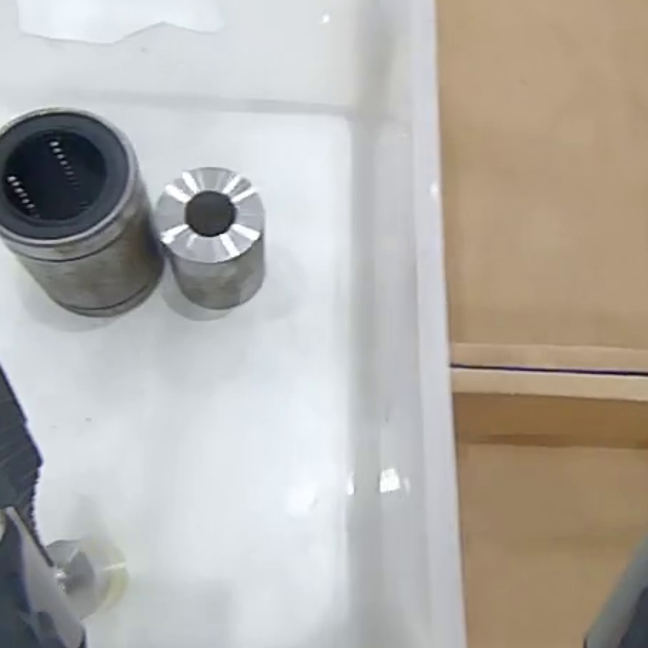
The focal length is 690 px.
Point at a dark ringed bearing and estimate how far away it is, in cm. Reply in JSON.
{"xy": [64, 230], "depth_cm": 21.6}
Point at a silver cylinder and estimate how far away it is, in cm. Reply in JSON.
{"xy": [211, 241], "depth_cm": 24.1}
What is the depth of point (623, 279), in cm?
31.1
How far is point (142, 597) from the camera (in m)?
0.246
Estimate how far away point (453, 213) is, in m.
0.311
